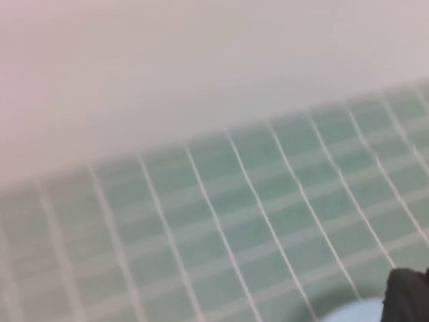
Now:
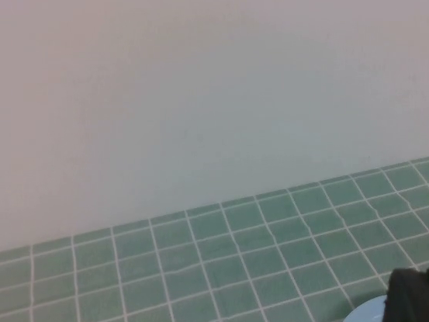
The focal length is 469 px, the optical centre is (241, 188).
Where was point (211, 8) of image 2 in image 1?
out of view
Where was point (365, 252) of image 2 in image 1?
[328, 233]
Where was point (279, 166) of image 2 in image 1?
[223, 117]
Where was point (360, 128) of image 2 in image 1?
[330, 68]
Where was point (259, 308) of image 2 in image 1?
[198, 317]
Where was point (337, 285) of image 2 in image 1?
[294, 281]
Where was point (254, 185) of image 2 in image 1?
[189, 140]
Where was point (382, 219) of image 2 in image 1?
[348, 186]
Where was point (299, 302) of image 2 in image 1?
[248, 307]
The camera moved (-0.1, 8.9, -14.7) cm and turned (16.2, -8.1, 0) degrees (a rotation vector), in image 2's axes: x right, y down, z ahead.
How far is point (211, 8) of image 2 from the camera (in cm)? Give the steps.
Same point in image 1: out of view, so can't triangulate
Estimated depth: about 42.5 cm
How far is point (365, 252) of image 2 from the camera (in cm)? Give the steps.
Same point in image 1: (328, 233)
Lens distortion: small
Corrected for the turn = (328, 233) rotated by (-16.2, 8.1, 0) degrees = (409, 379)
Disparity in y = 379 - 252 = 127 px
Pixels from centre = 379 - 188 = 191 px
Depth = (focal length * move down - pixels from centre * move ahead) / disparity = (469 * 8.9 - 191 * (-14.7)) / 127 = (4174.1 - (-2807.7)) / 127 = 6981.8 / 127 = 55.0 cm
